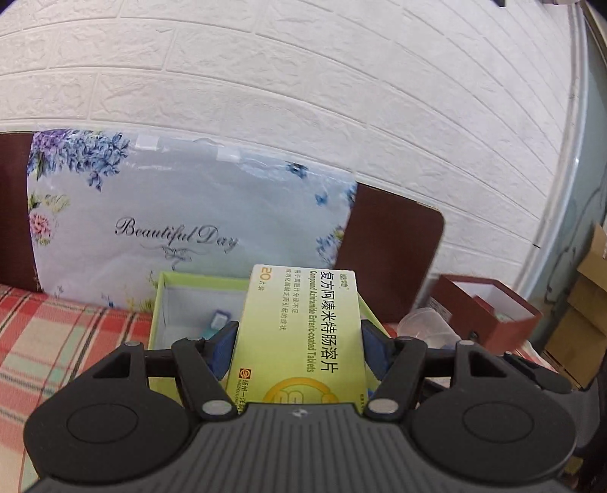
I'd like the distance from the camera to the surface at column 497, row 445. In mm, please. 39 millimeters
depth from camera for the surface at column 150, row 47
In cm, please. 25.1 centimeters
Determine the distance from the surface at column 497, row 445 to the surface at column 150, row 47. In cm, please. 44.6 centimeters
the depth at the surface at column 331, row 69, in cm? 33.3 centimeters
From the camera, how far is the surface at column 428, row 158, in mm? 436 millimeters
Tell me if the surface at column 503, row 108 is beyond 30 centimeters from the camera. yes
